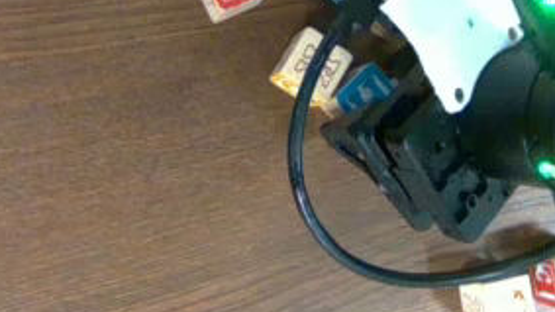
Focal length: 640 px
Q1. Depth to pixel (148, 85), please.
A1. About 35.0 cm.

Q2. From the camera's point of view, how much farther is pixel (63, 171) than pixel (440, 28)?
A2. About 9.0 cm.

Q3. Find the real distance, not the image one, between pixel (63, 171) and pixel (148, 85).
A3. About 6.4 cm.

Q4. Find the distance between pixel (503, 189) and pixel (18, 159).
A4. About 24.2 cm.

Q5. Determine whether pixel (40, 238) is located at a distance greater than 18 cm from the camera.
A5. Yes.

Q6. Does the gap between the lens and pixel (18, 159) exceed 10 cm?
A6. Yes.

